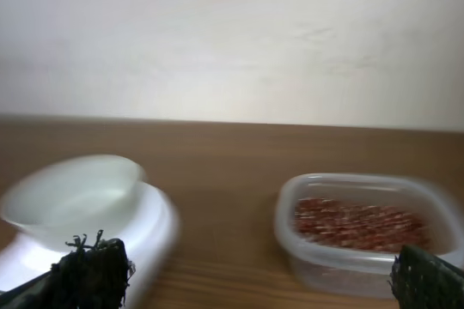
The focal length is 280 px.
Input: Relative to the gripper, how far over to the left or right is the scale at <149, 234>?
Output: 4.8 inches to the left
Input: Distance the end effector must still advance to come level with the bowl at <75, 200>?
Output: Around 7.9 inches
Input: Which way, and how far, should the hand shift sideways to be centered on the bowl at <75, 200>?
Output: 8.9 inches to the left
Input: How far must I push the gripper forward so the fingertips line up with the scale at <149, 234>?
Output: Around 6.2 inches
